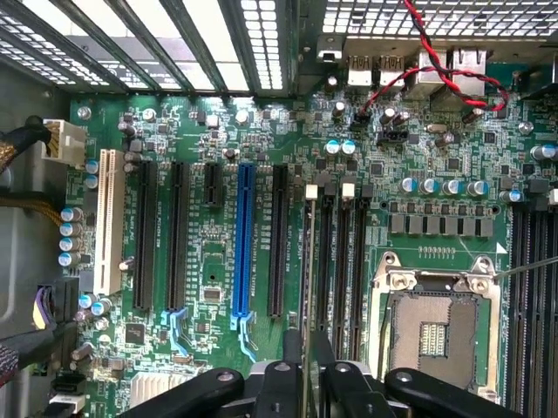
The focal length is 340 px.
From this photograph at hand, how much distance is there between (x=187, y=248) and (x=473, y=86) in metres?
0.18

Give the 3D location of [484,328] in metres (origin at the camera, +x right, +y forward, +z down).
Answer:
(0.124, 0.204, 0.070)

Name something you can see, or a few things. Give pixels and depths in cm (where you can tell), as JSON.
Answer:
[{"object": "ram", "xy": [307, 261], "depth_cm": 20.8}, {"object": "red-black wire", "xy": [436, 61]}]

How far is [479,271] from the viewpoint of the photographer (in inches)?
8.04

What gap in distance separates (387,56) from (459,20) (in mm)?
41

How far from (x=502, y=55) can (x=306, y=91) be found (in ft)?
0.36

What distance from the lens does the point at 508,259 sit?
0.670ft

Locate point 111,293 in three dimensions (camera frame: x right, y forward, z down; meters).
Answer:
(-0.099, 0.202, 0.047)

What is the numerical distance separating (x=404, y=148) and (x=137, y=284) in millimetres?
181

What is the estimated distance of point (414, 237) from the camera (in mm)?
207

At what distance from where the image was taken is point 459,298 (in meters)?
0.20

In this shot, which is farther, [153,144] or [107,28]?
[153,144]

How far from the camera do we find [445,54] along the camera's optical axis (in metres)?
0.18

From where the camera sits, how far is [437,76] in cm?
18.0

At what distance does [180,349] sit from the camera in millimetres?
196

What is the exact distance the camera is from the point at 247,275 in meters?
0.20

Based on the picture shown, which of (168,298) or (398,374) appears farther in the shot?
(168,298)
